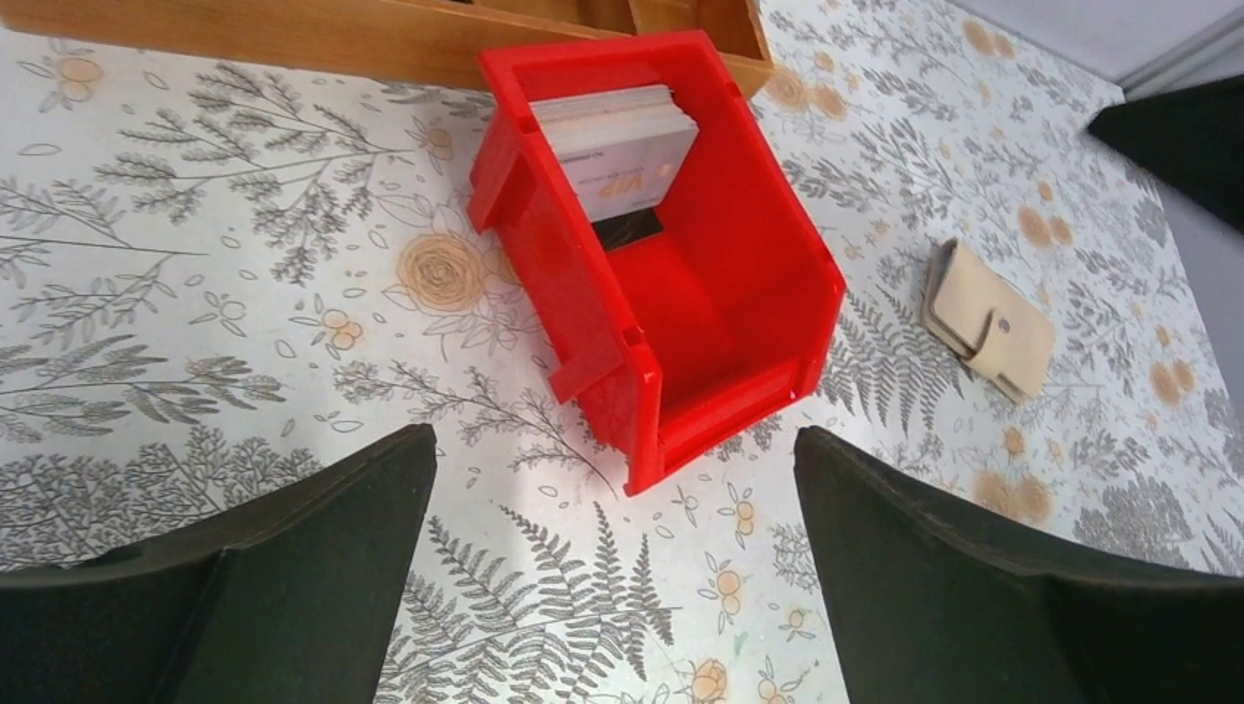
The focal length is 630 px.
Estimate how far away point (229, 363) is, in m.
0.239
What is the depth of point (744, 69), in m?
0.355
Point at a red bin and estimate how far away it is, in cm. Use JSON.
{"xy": [688, 316], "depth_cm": 33.9}
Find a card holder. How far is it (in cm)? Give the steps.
Position in the image: (982, 319)
Edges: (929, 273), (1045, 375)
Size in the image = √((1045 − 929)² + (375 − 273)²) = 154 px
Actual size ≈ 11.2 cm
Depth = focal length × actual size ÷ size in the image = 630 × 11.2 ÷ 154 = 45.8 cm
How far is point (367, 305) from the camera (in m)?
0.269
